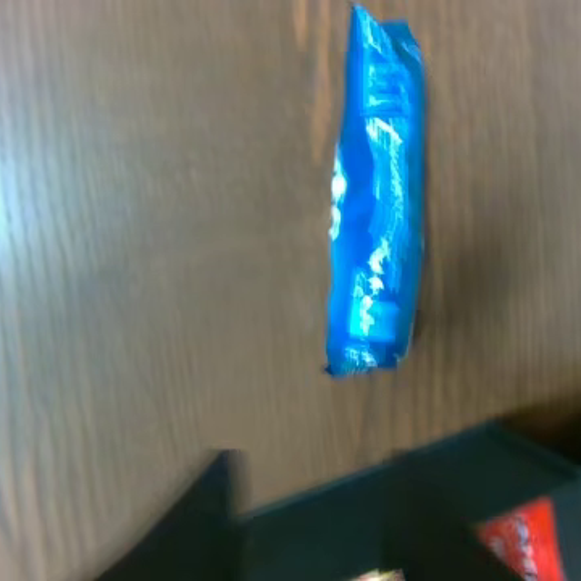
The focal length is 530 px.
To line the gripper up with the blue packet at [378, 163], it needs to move 1.3 inches to the right.
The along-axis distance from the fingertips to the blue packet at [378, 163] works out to 7.3 inches.
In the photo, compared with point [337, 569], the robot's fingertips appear higher.
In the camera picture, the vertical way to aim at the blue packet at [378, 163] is up.
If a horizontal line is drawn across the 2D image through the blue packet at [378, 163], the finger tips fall below it.
